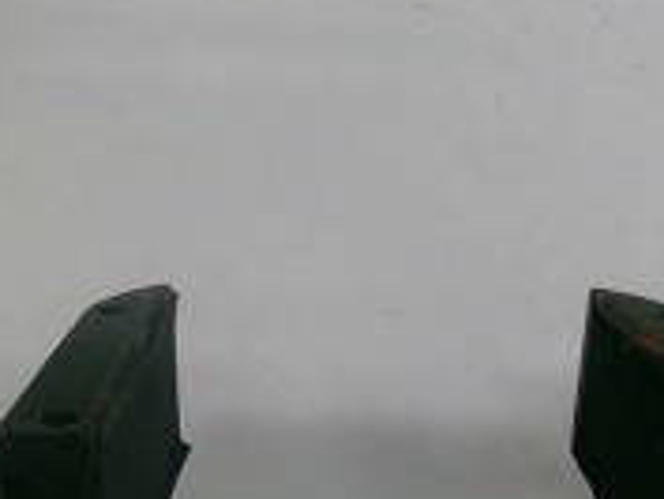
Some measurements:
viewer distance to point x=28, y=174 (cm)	15.9
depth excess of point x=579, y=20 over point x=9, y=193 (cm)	5.8
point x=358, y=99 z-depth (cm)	18.4
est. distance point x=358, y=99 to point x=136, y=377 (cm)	11.7
